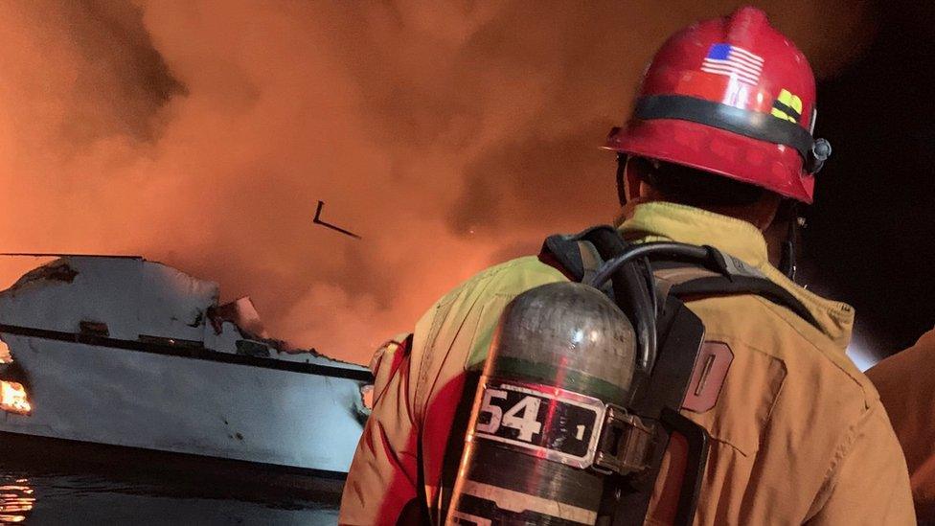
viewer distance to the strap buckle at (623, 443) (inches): 32
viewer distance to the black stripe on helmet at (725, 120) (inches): 44
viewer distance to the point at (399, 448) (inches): 40
